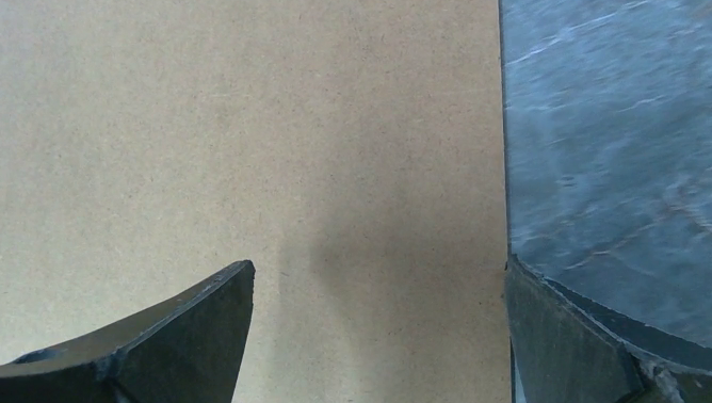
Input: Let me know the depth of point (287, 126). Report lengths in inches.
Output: 8.4 in
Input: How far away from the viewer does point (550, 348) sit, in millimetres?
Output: 101 mm
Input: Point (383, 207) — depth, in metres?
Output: 0.181 m
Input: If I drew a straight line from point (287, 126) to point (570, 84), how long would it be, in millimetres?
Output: 121 mm
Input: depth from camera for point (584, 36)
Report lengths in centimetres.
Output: 14.7 cm
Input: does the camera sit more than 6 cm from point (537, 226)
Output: yes
